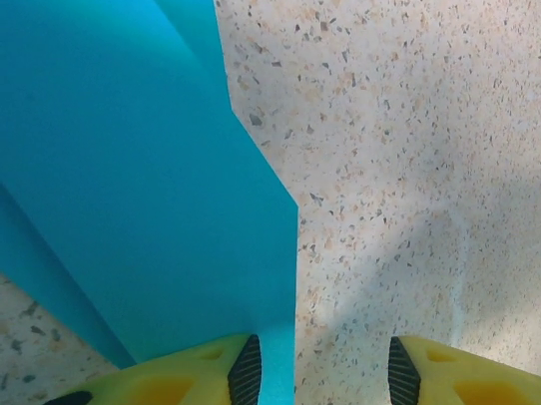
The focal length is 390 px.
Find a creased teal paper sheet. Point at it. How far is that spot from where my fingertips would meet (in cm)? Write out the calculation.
Where the fingertips would meet: at (324, 353), depth ≈ 9.3 cm
Creased teal paper sheet: at (132, 167), depth ≈ 8.5 cm
Ahead = object depth − fingertip depth = 8.5 − 9.3 = -0.8 cm
Right of the fingertips ≈ -4.3 cm
Down from the fingertips ≈ -4.4 cm
Total distance = √(ahead² + right² + down²) = √((-0.8)² + (-4.3)² + (-4.4)²) = 6.2 cm
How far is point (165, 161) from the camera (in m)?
0.090
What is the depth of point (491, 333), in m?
0.279
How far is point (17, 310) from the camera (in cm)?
7.4
